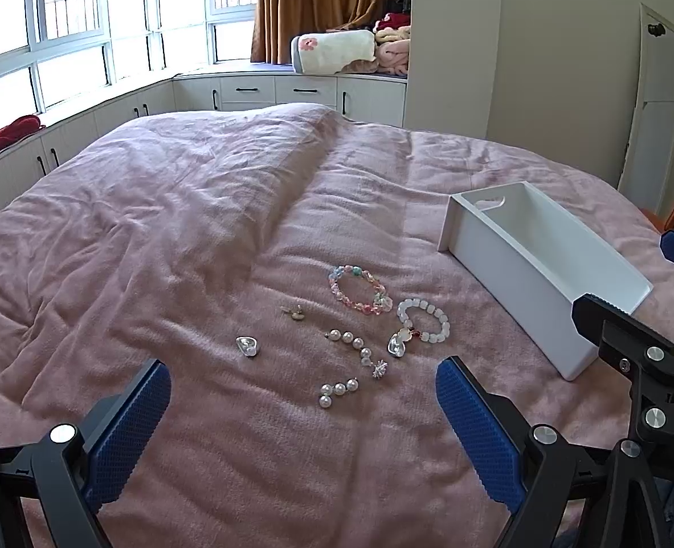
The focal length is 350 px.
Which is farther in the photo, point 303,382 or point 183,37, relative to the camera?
point 183,37

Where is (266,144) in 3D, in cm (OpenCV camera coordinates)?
(-14.2, -27.0, 68.5)

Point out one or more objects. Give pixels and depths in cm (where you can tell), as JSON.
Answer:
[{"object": "silvery heart", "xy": [248, 345], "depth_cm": 34.7}, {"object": "white bead bracelet", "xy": [424, 319]}, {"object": "pink bedspread", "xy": [183, 226], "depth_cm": 47.3}, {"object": "tiny gold earring", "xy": [294, 311], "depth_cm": 39.3}, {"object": "pearl strand", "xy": [359, 345]}, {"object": "pastel bead bracelet", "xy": [356, 289]}]

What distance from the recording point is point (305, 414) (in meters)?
0.303

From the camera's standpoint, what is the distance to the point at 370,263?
473 millimetres

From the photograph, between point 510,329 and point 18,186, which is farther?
point 18,186

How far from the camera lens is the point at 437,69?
1.260m

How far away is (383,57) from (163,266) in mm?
1669

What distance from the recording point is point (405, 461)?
11.19 inches

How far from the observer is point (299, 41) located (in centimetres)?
156.3

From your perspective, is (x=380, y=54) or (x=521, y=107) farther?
(x=380, y=54)

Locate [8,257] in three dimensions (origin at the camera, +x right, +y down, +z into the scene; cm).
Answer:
(-63.7, -2.9, 45.6)

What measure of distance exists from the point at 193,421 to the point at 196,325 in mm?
114

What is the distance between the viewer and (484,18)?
1.060 meters

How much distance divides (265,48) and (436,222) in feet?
6.955

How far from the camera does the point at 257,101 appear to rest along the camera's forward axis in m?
1.812

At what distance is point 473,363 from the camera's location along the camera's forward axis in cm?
37.8

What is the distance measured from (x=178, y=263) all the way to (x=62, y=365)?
19.4 cm
